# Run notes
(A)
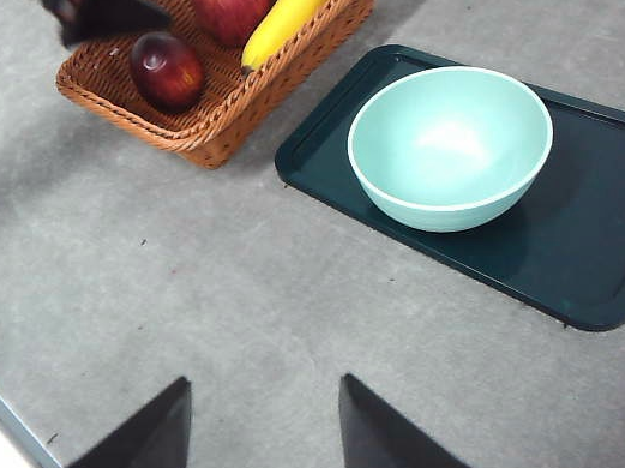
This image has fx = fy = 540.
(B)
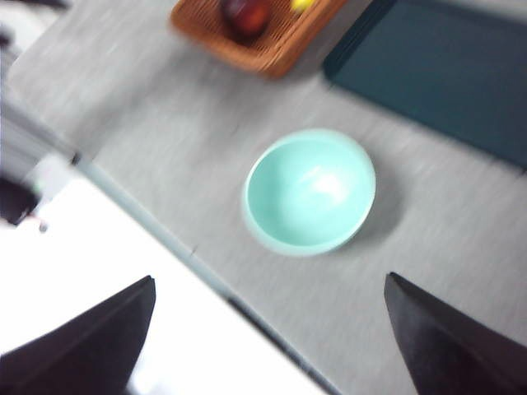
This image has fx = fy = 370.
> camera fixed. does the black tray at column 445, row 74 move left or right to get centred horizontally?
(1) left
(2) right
1
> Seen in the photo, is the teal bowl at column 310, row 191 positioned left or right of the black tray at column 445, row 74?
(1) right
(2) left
2
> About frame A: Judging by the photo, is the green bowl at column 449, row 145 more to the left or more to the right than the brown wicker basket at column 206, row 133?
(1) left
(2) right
2
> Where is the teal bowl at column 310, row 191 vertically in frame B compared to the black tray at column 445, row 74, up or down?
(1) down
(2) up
1
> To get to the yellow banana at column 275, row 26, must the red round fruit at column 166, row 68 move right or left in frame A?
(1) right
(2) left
1
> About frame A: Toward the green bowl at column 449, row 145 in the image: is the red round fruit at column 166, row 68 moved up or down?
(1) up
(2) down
2
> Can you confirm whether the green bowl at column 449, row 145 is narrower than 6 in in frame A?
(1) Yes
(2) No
1
